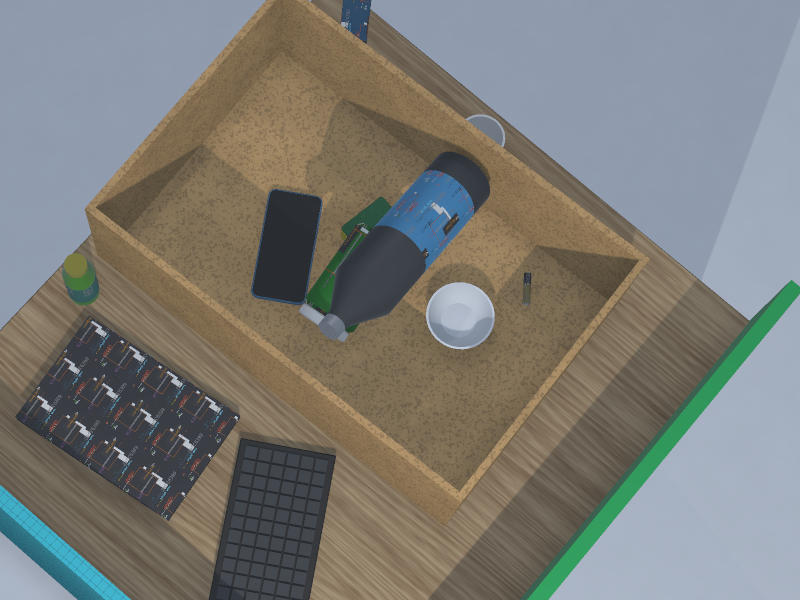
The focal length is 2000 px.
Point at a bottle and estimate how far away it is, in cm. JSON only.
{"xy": [405, 242], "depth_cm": 254.9}
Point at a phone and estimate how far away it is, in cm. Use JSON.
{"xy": [286, 247], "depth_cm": 274.0}
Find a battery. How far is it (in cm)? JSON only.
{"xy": [527, 288], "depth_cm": 274.8}
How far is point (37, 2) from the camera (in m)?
3.78
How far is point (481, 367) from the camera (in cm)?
272.7
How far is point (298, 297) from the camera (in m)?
2.72
